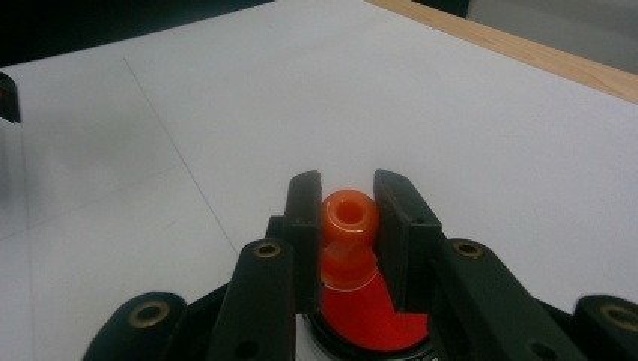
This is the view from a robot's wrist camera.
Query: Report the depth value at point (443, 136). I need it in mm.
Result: Somewhere near 226 mm.
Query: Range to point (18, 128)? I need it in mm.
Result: It's 252 mm away.
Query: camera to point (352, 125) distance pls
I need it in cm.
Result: Its depth is about 23.9 cm.
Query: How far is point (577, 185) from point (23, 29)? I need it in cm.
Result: Best guess: 53.0 cm.
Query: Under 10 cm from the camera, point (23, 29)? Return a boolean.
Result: False
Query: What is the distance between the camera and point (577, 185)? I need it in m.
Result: I'd say 0.189 m.
